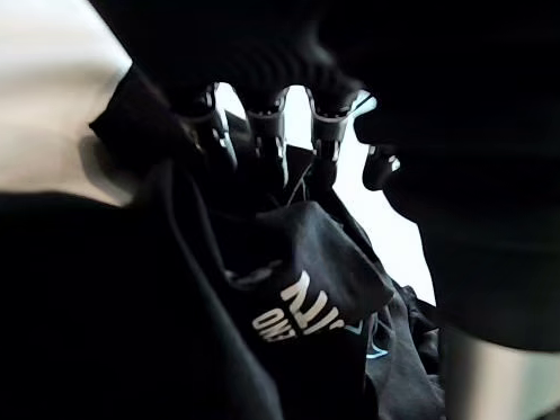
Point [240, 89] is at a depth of 3.9 inches.
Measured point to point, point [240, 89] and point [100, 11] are 1.4 inches apart.
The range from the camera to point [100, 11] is 2.8 inches.
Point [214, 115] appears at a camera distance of 4.9 inches.
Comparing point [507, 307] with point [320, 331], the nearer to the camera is point [507, 307].
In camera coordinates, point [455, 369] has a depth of 3.3 inches.
